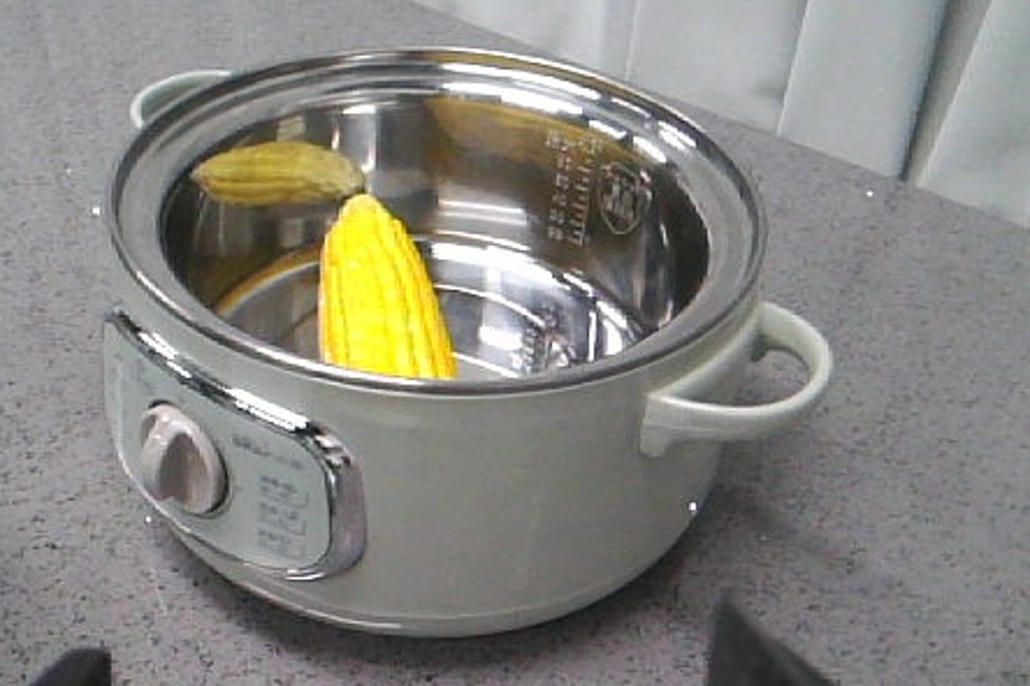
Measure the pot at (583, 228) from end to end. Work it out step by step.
True span ≈ 24.2 cm
Edges: (105, 341), (824, 341)
Apparent span = 824 − 105 = 719 px
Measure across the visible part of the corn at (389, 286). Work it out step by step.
True span ≈ 4.4 cm
Edges: (321, 286), (432, 286)
Apparent span = 432 − 321 = 111 px
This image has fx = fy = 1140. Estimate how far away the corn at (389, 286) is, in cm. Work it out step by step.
Distance = focal length × true span / apparent span = 1140 × 4.4 / 111 = 45.2 cm
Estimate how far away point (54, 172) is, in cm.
68.8
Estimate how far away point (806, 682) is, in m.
0.10
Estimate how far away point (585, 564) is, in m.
0.40
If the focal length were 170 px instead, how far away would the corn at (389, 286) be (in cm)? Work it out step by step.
Distance = focal length × true span / apparent span = 170 × 4.4 / 111 = 6.7 cm
